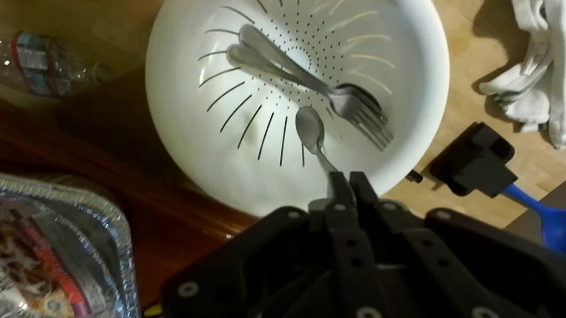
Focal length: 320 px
**Question:** Give me the depth of the fork at (354,108). Measure in inches. Answer in JSON.
**Answer:** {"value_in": 14.4}

**Question:** Which one is more distant from the lens: the surface at (154,270) or the surface at (177,108)? Answer in JSON.
**Answer:** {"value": "surface at (154,270)"}

**Question:** which is nearer, the surface at (418,56) or the surface at (92,100)
Answer in JSON.
**Answer:** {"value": "surface at (418,56)"}

**Question:** Which one is more distant from the lens: the surface at (1,50) or the surface at (519,163)? Answer in JSON.
**Answer:** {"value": "surface at (519,163)"}

**Question:** Report the depth value at the surface at (188,249). Measure in inches. Answer in JSON.
**Answer:** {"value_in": 14.7}

**Question:** Straight-line distance, the fork at (354,108) to the surface at (92,100), in inches? Answer in JSON.
**Answer:** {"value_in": 14.3}

